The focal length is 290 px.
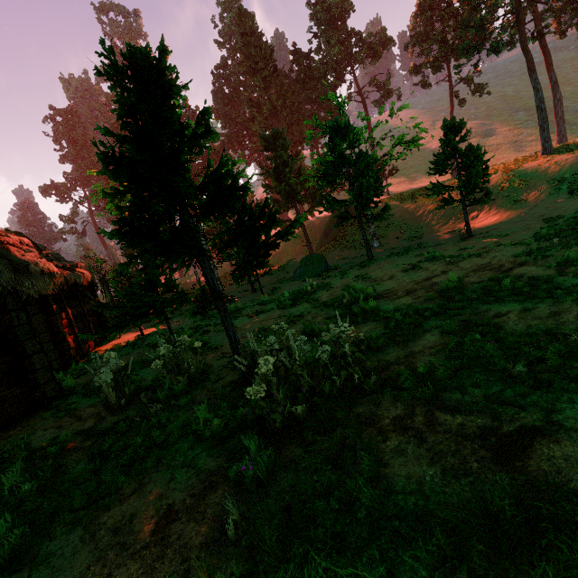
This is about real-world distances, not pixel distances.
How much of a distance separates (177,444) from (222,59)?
60717mm

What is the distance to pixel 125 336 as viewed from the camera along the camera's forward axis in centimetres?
1625

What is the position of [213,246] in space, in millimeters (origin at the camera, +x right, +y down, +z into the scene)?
(-1459, -830, 5590)

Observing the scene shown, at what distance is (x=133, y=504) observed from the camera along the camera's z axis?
132 inches

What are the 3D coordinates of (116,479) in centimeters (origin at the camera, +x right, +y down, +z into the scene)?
(-231, 255, 388)

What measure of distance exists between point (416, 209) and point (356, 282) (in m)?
17.4

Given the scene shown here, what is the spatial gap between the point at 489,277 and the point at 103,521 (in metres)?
8.62

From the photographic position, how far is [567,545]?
1723 millimetres

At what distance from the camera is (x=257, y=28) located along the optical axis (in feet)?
144

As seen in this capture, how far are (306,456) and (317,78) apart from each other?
167 ft

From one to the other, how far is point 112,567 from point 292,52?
55.1 metres

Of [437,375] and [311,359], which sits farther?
[311,359]

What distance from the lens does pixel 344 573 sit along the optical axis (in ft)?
6.45

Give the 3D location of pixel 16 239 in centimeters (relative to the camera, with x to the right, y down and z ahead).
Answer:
(-1183, -214, 1255)

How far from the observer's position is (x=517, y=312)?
5070 mm

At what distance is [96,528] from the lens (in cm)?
313

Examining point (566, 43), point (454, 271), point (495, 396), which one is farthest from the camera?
point (566, 43)

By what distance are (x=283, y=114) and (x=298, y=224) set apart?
51.9 m

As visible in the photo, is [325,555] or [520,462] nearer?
[325,555]

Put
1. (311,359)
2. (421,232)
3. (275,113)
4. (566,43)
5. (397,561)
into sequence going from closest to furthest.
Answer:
(397,561) → (311,359) → (421,232) → (275,113) → (566,43)

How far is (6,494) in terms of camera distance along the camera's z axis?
3709 millimetres

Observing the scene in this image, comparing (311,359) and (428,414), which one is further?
(311,359)

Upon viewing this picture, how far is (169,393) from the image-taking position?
19.8 ft
